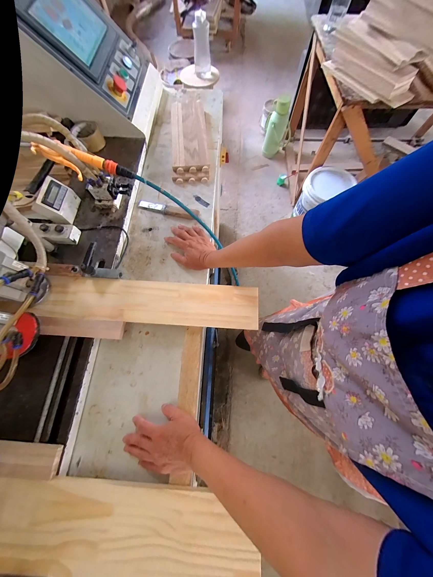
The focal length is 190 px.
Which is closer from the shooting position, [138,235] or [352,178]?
[138,235]

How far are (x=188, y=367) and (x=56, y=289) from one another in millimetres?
365

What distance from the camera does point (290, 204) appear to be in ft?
5.160

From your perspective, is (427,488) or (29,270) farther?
(29,270)

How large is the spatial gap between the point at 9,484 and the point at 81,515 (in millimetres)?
139

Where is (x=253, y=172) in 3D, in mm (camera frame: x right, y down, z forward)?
(350, -1083, 1778)

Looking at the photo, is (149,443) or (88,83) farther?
(88,83)

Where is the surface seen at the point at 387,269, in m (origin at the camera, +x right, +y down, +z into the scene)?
(0.177, -0.020, 0.198)

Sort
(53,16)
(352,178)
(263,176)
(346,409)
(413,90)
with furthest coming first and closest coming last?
(263,176) → (352,178) → (413,90) → (53,16) → (346,409)

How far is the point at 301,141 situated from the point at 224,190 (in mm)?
891

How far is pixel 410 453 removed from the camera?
0.163 metres

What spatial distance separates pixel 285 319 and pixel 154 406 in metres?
0.419

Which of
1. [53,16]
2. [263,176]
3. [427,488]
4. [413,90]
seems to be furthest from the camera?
[263,176]

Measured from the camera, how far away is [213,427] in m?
1.063

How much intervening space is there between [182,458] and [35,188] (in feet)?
2.205

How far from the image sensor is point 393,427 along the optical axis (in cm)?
17.9

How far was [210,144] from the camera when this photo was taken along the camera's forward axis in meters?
0.668

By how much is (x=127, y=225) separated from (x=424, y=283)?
610 millimetres

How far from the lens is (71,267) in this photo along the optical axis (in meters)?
0.457

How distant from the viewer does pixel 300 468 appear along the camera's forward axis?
0.973 meters

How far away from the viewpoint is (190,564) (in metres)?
0.305

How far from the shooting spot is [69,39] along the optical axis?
0.504m

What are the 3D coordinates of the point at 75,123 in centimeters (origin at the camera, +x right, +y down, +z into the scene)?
(-43.9, -51.4, 59.2)
